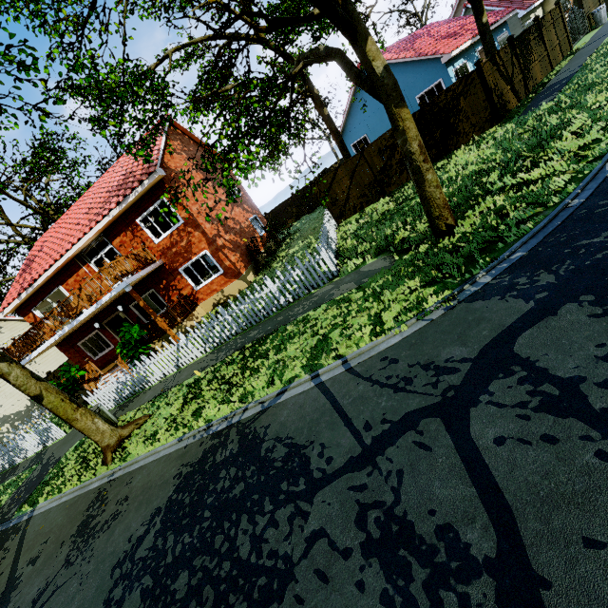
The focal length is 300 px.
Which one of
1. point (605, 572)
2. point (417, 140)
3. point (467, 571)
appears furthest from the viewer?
point (417, 140)

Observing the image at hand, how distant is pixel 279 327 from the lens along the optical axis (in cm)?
881

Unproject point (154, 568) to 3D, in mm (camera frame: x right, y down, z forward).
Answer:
(-2092, 3699, 4250)

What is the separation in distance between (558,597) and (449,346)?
275 cm

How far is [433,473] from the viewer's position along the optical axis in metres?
3.05

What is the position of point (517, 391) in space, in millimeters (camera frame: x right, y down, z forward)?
(2264, 933, 3227)

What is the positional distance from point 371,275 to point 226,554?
242 inches

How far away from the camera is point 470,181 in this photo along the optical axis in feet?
28.1

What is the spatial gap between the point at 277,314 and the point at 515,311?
6828 millimetres

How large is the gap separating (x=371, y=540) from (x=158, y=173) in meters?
14.8

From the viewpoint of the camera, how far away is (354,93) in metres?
23.8

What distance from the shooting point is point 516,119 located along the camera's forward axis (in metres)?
11.3

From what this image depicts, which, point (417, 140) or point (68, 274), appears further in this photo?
point (68, 274)

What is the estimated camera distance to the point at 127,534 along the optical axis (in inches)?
207

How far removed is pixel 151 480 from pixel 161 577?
260 cm

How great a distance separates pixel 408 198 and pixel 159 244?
11.9m

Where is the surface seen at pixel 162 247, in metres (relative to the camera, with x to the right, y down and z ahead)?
(-7.13, -2.86, 15.36)

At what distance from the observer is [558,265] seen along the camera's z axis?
438cm

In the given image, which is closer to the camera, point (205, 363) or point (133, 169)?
point (205, 363)

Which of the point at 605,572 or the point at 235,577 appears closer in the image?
the point at 605,572

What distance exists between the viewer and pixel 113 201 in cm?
1431

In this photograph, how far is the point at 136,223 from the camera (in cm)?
1495

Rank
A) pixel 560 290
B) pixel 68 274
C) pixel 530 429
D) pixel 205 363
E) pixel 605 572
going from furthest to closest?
1. pixel 68 274
2. pixel 205 363
3. pixel 560 290
4. pixel 530 429
5. pixel 605 572
